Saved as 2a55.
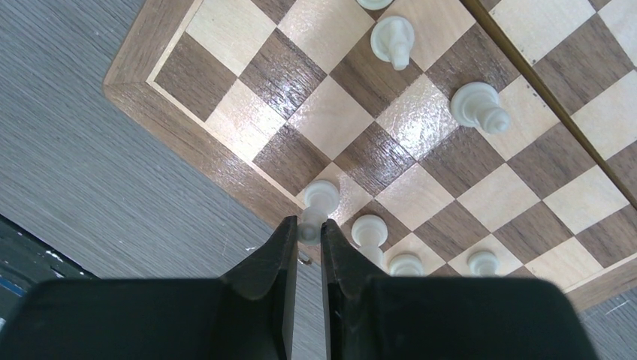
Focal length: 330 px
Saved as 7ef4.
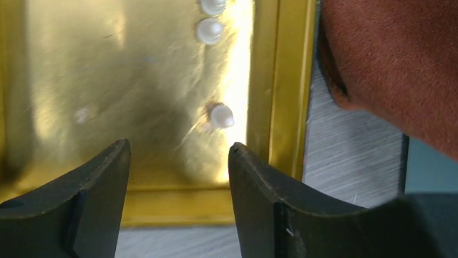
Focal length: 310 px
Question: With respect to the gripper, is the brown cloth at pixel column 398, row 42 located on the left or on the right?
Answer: Easy: right.

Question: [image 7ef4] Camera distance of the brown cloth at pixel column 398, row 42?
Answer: About 169 mm from the camera.

